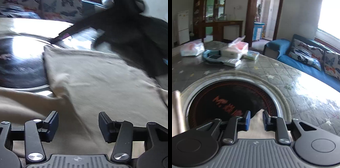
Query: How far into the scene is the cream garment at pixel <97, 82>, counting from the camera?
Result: About 29.2 cm.
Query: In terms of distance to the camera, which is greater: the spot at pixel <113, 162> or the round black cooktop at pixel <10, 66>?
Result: The round black cooktop at pixel <10, 66>.
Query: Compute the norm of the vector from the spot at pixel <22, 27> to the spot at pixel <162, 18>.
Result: About 241.6 cm.
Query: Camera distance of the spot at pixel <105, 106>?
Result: About 24.2 cm.
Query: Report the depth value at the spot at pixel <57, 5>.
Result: About 181.5 cm.
